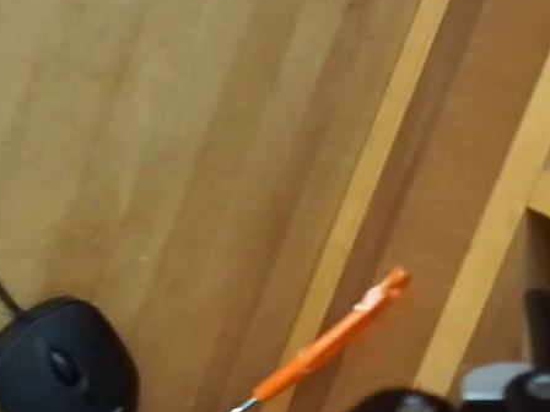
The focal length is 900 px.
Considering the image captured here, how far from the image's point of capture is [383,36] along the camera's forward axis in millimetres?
541

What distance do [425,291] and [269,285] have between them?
9.6cm

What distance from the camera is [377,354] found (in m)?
0.563

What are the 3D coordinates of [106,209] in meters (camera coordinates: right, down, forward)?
(-0.075, 0.002, 0.440)

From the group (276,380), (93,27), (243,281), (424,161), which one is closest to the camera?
(93,27)

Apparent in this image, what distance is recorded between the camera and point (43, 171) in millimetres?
410

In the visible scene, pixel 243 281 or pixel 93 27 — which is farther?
pixel 243 281

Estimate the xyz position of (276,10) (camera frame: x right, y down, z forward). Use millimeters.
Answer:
(2, -99, 471)

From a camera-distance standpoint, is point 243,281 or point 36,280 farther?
point 243,281

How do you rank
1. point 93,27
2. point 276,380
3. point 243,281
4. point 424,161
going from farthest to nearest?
point 424,161 → point 243,281 → point 276,380 → point 93,27

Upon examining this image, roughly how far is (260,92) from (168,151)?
0.203ft

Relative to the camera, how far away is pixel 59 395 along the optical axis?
425 millimetres

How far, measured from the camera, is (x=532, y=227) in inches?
15.33

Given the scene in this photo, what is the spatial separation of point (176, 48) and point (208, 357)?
181 mm

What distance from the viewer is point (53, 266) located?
43.2 centimetres

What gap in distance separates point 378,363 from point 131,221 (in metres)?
0.193

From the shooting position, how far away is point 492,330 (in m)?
0.394

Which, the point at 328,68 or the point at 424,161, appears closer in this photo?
the point at 328,68

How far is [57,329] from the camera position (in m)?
0.424

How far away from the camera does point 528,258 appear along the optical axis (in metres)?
0.394

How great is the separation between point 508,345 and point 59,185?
212 millimetres

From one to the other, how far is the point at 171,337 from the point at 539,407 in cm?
39.3

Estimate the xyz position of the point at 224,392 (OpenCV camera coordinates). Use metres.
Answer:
(-0.029, 0.111, 0.545)
